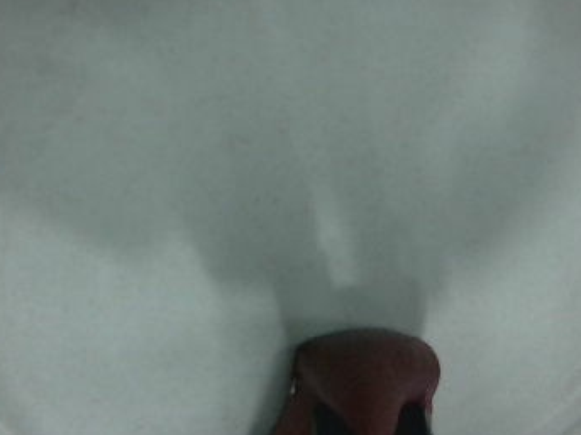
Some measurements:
Can you tell how far the spot at pixel [26, 187] is from the camera?
A) 2.6 in B) 9.3 in C) 4.9 in D) 1.4 in
C

So how far away from us is the spot at pixel [2, 403] in this picture?
A) 5.8 in B) 3.2 in
A

Depth of the spot at pixel [358, 163] from the viewer?
A) 11.0 in B) 5.6 in
B

Could you work out the distance between the spot at pixel [563, 92] and the spot at pixel [446, 261]?
A) 1.6 in B) 2.7 in
A

What is the depth value of the spot at pixel [273, 393]?
A) 11.0 in B) 18.0 in C) 4.1 in D) 6.7 in
D

Determine whether the spot at pixel [446, 261] is positioned at a distance of less than 2.5 in from the camera.
A) No B) Yes
A

Measure how much further back the spot at pixel [563, 92] is relative to the spot at pixel [217, 16].
A) 1.0 in B) 2.1 in C) 0.5 in
A

